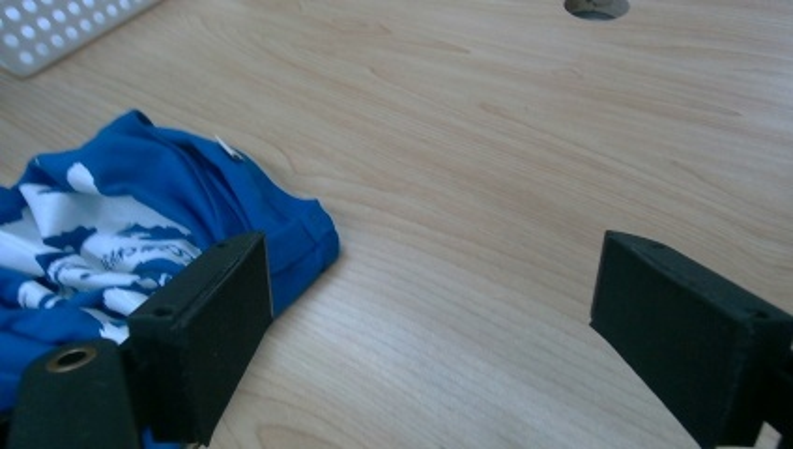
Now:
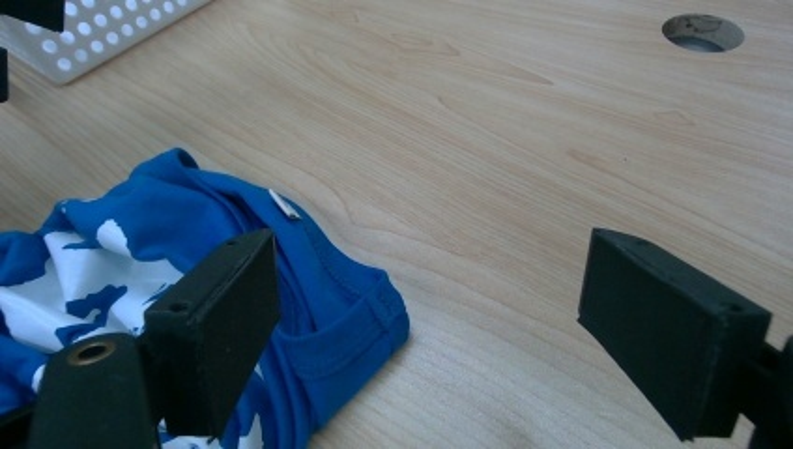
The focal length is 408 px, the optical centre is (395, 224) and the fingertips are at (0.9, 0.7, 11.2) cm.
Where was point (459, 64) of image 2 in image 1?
[390, 41]
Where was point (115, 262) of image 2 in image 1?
[84, 205]
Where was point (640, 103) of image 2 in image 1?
[541, 64]
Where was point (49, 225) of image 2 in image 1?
[23, 179]
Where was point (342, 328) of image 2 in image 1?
[278, 239]
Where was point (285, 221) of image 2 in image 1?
[230, 161]
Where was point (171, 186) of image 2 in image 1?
[131, 138]
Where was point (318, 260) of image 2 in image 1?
[260, 193]
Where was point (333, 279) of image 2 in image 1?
[274, 208]
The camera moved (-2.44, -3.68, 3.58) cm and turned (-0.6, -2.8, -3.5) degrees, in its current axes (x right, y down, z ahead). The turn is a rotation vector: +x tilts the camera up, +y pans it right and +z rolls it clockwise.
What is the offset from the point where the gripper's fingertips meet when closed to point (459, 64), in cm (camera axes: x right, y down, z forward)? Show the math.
In image 1: (390, 41)
Lens distortion: small
With the camera's turn undone = (390, 41) rotated by (0.6, 2.8, 3.5) degrees = (421, 36)
Disparity in x = 421 − 459 = -38 px
Pixels from centre = 421 − 395 = 26 px
Depth = (focal length × move right − pixels from centre × move ahead) / disparity = (408 × (-2.44) − 26 × 3.58) / (-38) = (-995.52 − 93.08) / (-38) = -1088.6 / (-38) = 28.6 cm
Right of the camera = (x − centre x) × depth / focal length = (459 − 395) × 28.6 / 408 = 4.5 cm
Down from the camera = (y − centre y) × depth / focal length = (64 − 224) × 28.6 / 408 = -11.2 cm
Offset = (right, down, depth) − fingertips = (4.5, -11.2, 28.6) − (0.9, 0.7, 11.2) = (3.6, -11.9, 17.4) cm
Is that point where the fingertips would close? no
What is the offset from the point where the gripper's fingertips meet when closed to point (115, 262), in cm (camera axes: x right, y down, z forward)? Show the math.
In image 1: (84, 205)
Lens distortion: small
With the camera's turn undone = (84, 205) rotated by (0.6, 2.8, 3.5) degrees = (116, 184)
Disparity in y = 184 − 262 = -78 px
Pixels from centre = 184 − 224 = -40 px
Depth = (focal length × move down − pixels from centre × move ahead) / disparity = (408 × (-3.68) − (-40) × 3.58) / (-78) = (-1501.44 − (-143.2)) / (-78) = -1358.24 / (-78) = 17.4 cm
Right of the camera ≈ -12.1 cm
Down from the camera ≈ 1.7 cm
Offset = (right, down, depth) − fingertips = (-12.1, 1.7, 17.4) − (0.9, 0.7, 11.2) = (-13.0, 1.0, 6.2) cm
Is that point where the fingertips would close? no
